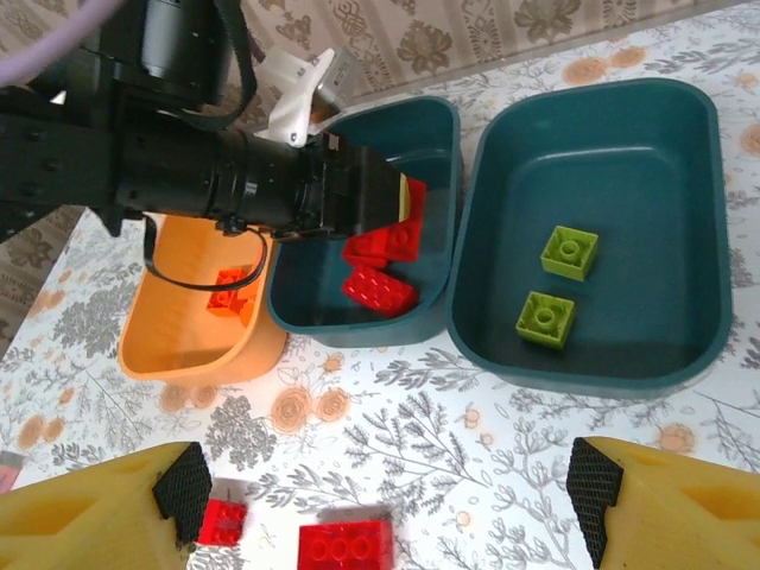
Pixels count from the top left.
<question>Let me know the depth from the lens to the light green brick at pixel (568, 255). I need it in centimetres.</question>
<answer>34.6</answer>
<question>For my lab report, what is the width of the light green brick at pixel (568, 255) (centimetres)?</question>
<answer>3.6</answer>
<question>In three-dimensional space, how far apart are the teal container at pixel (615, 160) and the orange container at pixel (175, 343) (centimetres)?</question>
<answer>46.6</answer>
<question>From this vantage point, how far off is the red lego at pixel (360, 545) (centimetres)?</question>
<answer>30.8</answer>
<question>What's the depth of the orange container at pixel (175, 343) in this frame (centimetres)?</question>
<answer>49.5</answer>
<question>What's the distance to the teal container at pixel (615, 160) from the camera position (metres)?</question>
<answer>0.395</answer>
